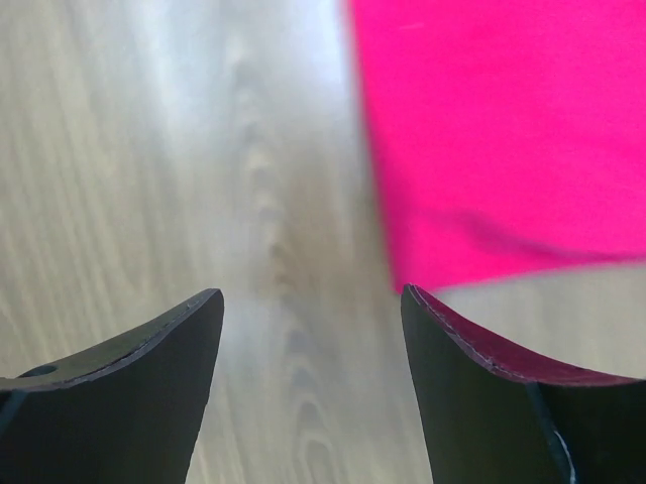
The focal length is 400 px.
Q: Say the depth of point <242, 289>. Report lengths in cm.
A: Approximately 20.7 cm.
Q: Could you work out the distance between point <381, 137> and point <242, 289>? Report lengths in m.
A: Around 0.103 m, point to point.
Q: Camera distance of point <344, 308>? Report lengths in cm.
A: About 20.9 cm.
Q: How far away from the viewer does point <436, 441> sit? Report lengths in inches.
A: 4.2 in, roughly.
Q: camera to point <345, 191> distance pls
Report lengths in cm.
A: Depth: 20.0 cm.
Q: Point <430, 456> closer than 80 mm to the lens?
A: nope
